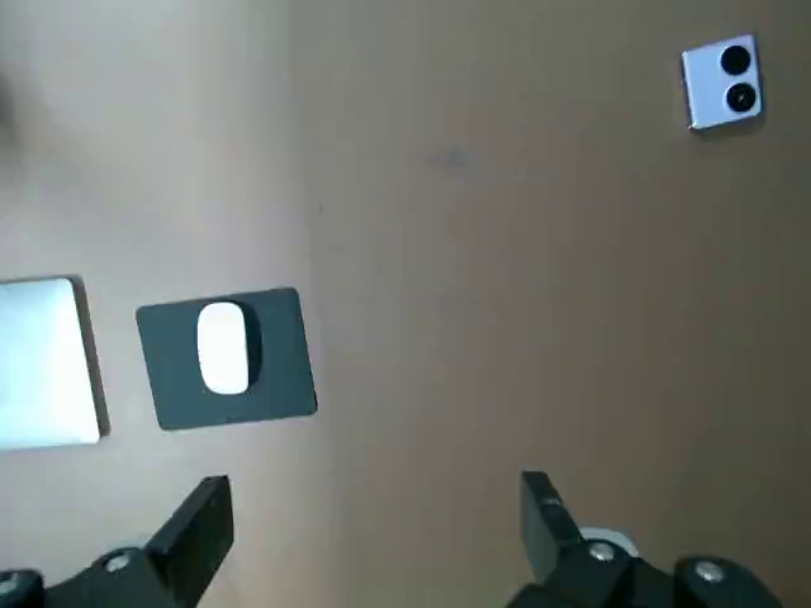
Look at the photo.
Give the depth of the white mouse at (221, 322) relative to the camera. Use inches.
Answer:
23.1
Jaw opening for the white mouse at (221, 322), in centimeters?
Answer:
6.0
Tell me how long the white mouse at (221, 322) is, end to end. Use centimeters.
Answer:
11.3
